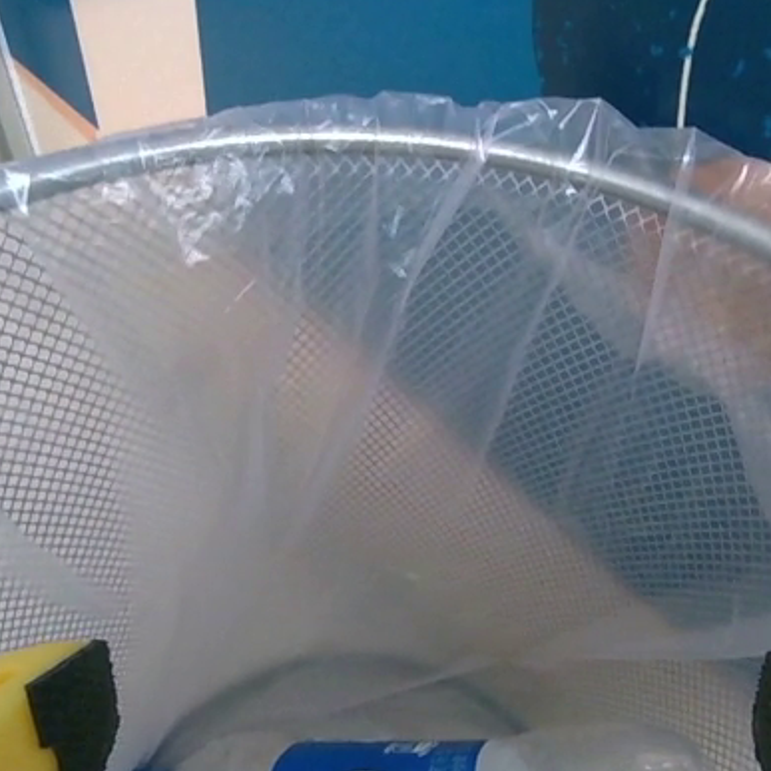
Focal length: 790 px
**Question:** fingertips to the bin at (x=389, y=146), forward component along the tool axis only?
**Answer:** Approx. 4.5 inches.

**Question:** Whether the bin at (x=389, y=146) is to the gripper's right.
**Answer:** No.

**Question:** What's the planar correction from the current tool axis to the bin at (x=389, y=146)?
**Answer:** Left by 0.4 inches, up by 1.8 inches.

